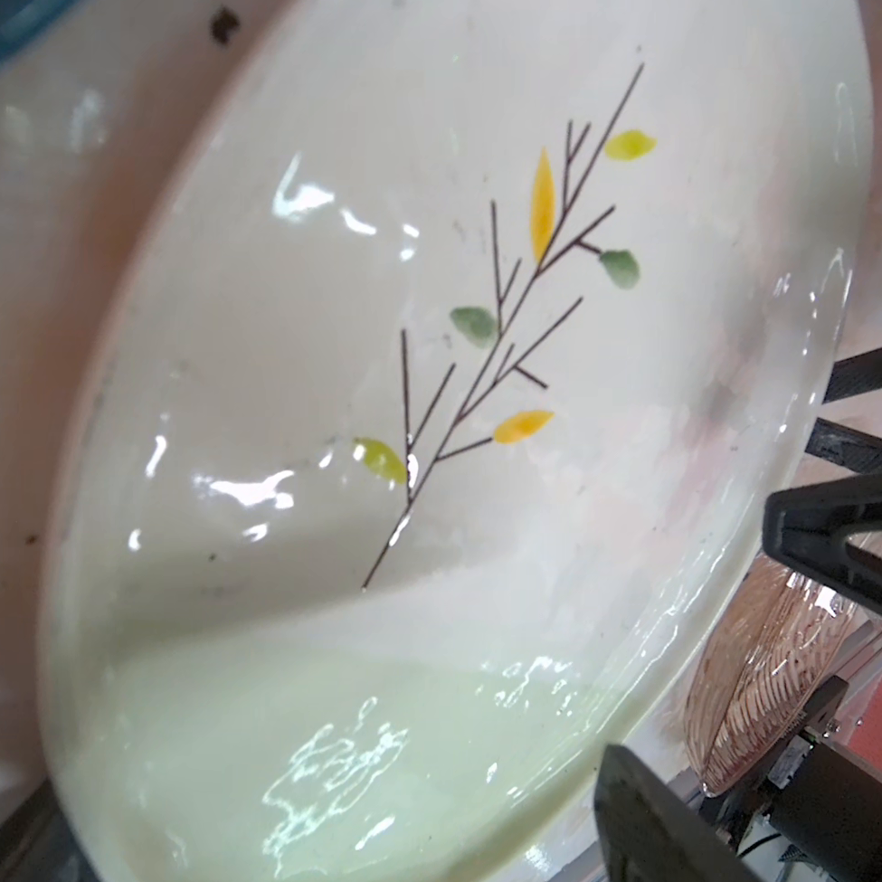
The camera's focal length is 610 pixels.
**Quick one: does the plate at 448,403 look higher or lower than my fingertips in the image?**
higher

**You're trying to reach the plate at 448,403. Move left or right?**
right

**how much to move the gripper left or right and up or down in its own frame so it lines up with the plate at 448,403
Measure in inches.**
0.6 in right, then 1.9 in up

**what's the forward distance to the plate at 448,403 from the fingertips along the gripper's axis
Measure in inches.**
1.1 in

